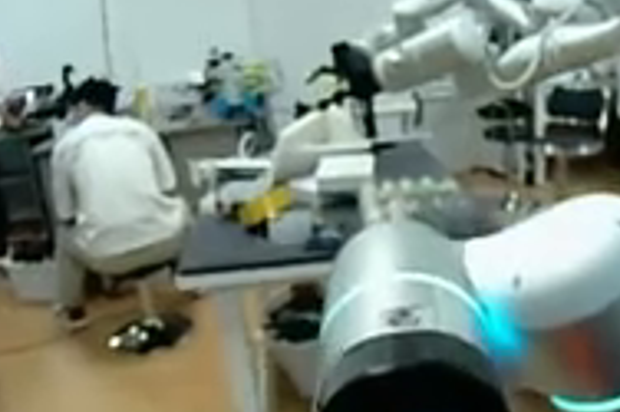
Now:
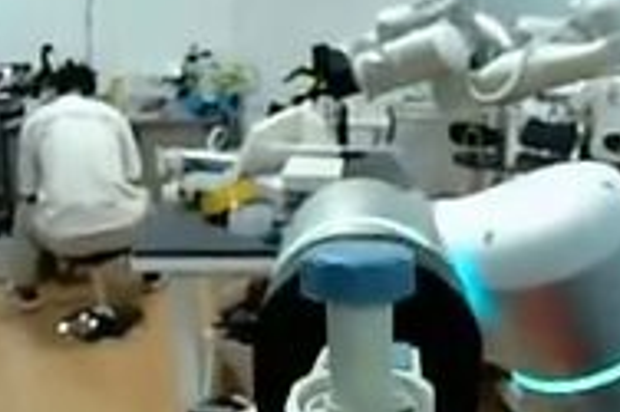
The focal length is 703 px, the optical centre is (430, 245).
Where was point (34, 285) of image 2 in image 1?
[81, 304]
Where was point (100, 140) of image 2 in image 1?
[131, 156]
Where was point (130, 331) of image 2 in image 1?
[180, 339]
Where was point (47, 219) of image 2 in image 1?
[88, 240]
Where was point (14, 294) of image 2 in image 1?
[63, 315]
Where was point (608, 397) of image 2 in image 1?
out of view
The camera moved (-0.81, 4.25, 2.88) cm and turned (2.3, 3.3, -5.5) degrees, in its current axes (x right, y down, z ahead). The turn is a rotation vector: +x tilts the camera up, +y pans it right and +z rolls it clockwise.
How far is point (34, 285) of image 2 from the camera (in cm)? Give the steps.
Match in image 1: (81, 304)
Lens distortion: too large to triangulate
Depth by eye ≈ 286.9 cm
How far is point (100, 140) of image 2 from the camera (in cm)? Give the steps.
Match in image 1: (131, 156)
Lens distortion: too large to triangulate
Depth by eye ≈ 243.3 cm
